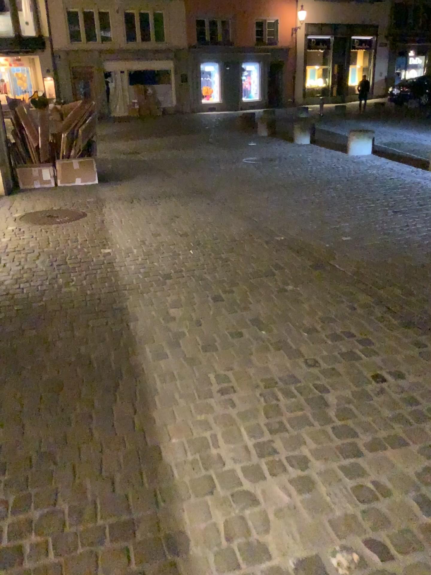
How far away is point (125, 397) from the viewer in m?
2.23

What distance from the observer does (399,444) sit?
1916 mm

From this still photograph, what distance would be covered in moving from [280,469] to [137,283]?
6.75ft

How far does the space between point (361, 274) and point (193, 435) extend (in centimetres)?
218

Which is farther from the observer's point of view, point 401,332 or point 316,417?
point 401,332

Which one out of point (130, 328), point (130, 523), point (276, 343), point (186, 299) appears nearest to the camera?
point (130, 523)

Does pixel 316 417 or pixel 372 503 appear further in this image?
pixel 316 417

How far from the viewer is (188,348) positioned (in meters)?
2.67

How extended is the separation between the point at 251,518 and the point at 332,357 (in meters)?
1.15

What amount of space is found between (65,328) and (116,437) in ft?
3.68

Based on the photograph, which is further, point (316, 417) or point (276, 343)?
point (276, 343)

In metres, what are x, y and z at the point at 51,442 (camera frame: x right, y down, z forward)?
(-0.67, 0.66, 1.95)

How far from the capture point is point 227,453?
1.88 metres

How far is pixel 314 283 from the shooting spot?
3.52 m

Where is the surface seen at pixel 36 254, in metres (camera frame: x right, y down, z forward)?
(-1.59, -0.24, 4.24)

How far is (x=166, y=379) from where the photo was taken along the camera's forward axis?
2377 mm

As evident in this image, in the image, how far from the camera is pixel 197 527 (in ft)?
5.12

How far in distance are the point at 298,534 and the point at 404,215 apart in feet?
13.5

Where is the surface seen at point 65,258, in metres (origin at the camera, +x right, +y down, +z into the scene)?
(-1.29, -0.20, 4.10)

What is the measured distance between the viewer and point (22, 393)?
229 centimetres

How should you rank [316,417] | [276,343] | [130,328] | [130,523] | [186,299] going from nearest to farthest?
1. [130,523]
2. [316,417]
3. [276,343]
4. [130,328]
5. [186,299]

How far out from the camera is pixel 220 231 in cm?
476

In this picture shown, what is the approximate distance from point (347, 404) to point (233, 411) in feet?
1.71
